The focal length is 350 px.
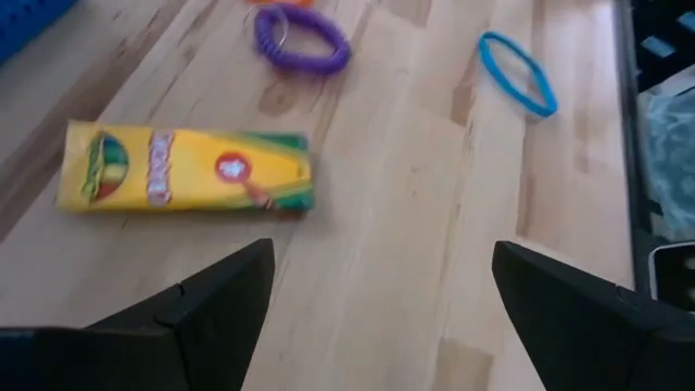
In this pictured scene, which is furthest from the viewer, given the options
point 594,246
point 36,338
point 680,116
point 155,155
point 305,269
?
point 680,116

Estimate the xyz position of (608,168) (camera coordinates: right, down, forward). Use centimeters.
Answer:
(19.2, -2.2, 25.8)

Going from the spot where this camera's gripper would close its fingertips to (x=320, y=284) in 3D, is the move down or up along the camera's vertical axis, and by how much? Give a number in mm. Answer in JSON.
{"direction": "down", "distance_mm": 20}

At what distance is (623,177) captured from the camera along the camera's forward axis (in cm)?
26.0

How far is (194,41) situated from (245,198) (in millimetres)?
94

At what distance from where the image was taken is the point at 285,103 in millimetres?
185

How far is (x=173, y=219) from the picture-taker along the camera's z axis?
0.147 m

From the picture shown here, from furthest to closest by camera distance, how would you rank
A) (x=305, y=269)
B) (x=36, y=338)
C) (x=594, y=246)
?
(x=594, y=246) → (x=305, y=269) → (x=36, y=338)

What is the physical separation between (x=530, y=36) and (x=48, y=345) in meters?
0.338

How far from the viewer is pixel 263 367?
14.0 cm

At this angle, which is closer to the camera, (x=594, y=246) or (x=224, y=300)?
(x=224, y=300)

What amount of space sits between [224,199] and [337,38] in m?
0.120

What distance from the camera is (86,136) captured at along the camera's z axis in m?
0.133

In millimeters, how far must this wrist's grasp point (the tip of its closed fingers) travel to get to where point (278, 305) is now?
63

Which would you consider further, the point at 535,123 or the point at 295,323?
the point at 535,123

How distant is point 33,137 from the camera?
14.0 cm

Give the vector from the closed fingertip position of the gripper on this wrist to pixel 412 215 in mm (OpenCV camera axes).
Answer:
(23, -10, 78)

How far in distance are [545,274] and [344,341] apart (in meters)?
0.098

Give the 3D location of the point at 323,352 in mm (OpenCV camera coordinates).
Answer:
(-11, 66, 149)

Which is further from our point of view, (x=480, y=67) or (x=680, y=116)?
(x=680, y=116)

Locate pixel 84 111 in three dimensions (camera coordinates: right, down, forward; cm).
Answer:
(-11.5, -3.7, 15.0)

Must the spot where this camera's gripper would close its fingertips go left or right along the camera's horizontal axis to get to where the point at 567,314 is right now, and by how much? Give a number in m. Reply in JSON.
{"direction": "right", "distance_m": 0.036}

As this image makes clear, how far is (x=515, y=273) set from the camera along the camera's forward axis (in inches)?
3.67

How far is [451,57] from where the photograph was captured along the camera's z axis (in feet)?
0.793

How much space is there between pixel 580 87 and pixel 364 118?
0.201 metres

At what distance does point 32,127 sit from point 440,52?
0.226 m

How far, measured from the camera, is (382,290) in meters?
0.168
